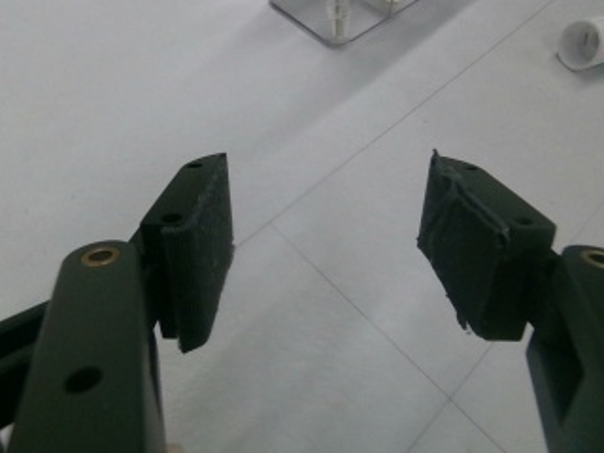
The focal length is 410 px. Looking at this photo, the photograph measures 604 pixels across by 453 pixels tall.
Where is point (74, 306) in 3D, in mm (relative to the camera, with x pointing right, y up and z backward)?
(-36, -13, -65)

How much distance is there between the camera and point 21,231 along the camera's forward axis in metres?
0.161

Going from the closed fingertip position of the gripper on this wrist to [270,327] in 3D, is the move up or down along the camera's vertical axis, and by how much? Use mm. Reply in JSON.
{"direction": "down", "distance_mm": 41}

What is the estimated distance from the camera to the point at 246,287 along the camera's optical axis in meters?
0.155

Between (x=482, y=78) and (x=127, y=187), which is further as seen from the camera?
(x=482, y=78)

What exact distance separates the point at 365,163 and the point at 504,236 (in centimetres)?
11.4

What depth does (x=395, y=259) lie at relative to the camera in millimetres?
165

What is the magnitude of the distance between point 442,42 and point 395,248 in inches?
5.32

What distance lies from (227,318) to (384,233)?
0.071 meters

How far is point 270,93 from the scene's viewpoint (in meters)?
0.204

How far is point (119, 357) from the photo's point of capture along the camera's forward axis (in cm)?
5.7

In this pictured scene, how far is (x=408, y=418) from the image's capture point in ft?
0.448

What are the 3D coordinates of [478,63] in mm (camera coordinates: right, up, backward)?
(96, 89, -223)

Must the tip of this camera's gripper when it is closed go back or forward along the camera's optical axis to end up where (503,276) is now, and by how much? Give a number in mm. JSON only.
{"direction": "back", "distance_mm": 28}

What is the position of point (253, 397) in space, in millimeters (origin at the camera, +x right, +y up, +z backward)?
(-16, -57, -137)

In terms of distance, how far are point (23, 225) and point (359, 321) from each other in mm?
137

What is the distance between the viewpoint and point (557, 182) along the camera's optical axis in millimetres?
187

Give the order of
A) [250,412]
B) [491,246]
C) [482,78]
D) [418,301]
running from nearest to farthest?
[491,246] < [250,412] < [418,301] < [482,78]

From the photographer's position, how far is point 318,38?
0.740 ft

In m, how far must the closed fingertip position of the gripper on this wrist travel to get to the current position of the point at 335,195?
0.071

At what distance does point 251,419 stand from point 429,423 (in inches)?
2.32

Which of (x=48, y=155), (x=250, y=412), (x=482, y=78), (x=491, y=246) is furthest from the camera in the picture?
(x=482, y=78)

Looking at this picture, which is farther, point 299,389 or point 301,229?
point 301,229

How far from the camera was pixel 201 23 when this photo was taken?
0.227m

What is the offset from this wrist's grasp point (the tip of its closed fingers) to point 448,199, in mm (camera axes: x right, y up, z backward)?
(31, 2, 10)

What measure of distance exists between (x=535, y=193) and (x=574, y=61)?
96 mm

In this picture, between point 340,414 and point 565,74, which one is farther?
point 565,74
